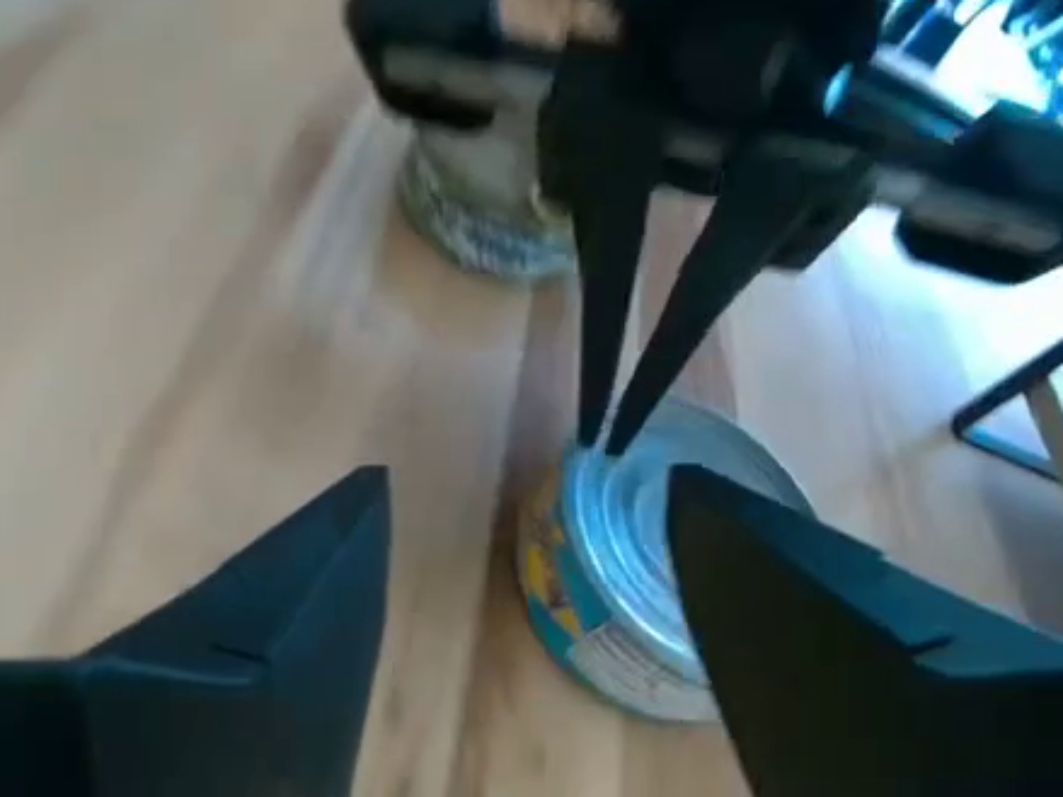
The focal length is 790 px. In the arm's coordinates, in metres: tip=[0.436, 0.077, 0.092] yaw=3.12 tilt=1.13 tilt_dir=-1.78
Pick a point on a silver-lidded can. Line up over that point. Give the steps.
Silver-lidded can: pixel (592, 553)
Where the gripper would land: (355, 718)
Gap right in the image ≈ 0.043 m
Gap up in the image ≈ 0.030 m
Image right, in the arm's axes = (cos(yaw), sin(yaw)) = (cos(3.12), sin(3.12)) = (-1.000, 0.022)
Image up, in the arm's axes = (-sin(yaw), cos(yaw)) = (-0.022, -1.000)
Move = gap right · image right + gap up · image up = 0.043 · (-1.000, 0.022) + 0.030 · (-0.022, -1.000) = (-0.044, -0.029) m
Goal = tip + move = (0.436, 0.077) + (-0.044, -0.029) = (0.392, 0.048) m
Length of the move = √((-0.044)² + (-0.029)²) = 0.053 m
Lined up to begin with (within 0.02 m)? 0.053 ≥ 0.02, so no
